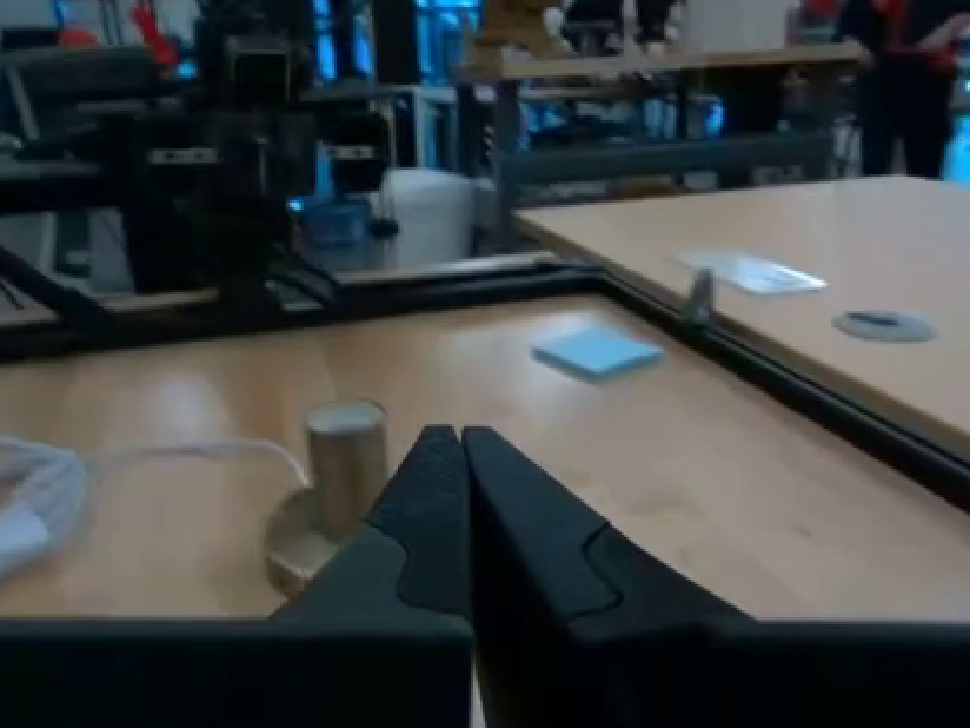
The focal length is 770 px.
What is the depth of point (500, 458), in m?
0.095
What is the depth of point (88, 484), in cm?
48.3
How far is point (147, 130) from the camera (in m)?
0.555
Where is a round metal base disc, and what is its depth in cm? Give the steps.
Location: (297, 550)
Edge pixels: (268, 575), (317, 515)
Apparent span = sqrt((317 - 268)**2 + (575 - 515)**2) = 77 px
Physical span ~ 4.0 cm
Distance from the camera = focal length * physical span / apparent span = 770 * 4.0 / 77 = 40.0 cm
